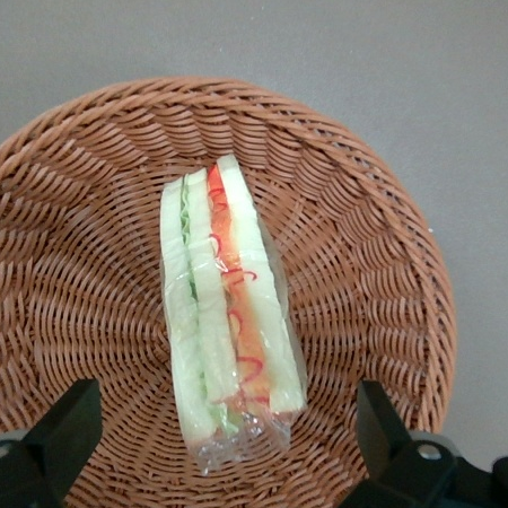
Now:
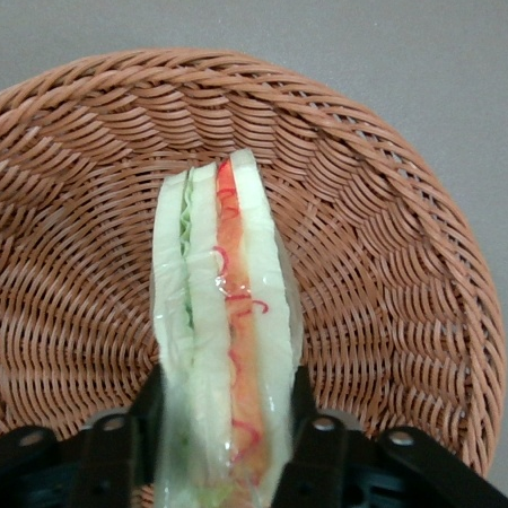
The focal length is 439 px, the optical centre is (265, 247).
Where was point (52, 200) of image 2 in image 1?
[80, 200]
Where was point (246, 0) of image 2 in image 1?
[243, 32]
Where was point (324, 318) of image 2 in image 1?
[309, 298]
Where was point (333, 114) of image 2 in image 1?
[313, 129]
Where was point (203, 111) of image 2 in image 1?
[208, 126]
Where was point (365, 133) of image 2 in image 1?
[339, 144]
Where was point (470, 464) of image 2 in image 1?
[428, 414]
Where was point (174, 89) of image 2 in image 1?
[185, 109]
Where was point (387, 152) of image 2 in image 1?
[357, 159]
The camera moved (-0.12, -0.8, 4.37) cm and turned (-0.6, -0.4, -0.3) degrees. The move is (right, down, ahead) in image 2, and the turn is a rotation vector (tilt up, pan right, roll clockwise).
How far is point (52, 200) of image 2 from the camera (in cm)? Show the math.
Same point in image 1: (80, 200)
Lens distortion: small
Without the rotation = (80, 200) rotated by (0.6, 0.4, 0.3) degrees = (84, 195)
Disparity in x = 84 - 52 = 32 px
Pixels from centre = 84 - 265 = -181 px
Depth = (focal length * move right - pixels from centre * move ahead) / disparity = (439 * (-0.12) - (-181) * 4.37) / 32 = (-52.68 - (-790.97)) / 32 = 738.29 / 32 = 23.1 cm
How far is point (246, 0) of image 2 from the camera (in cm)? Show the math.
Same point in image 1: (243, 32)
Lens distortion: small
Without the rotation = (243, 32) rotated by (0.6, 0.4, 0.3) degrees = (247, 26)
Disparity in y = 26 - 0 = 26 px
Pixels from centre = 26 - 247 = -221 px
Depth = (focal length * move down - pixels from centre * move ahead) / disparity = (439 * (-0.8) - (-221) * 4.37) / 26 = (-351.2 - (-965.77)) / 26 = 614.57 / 26 = 23.6 cm
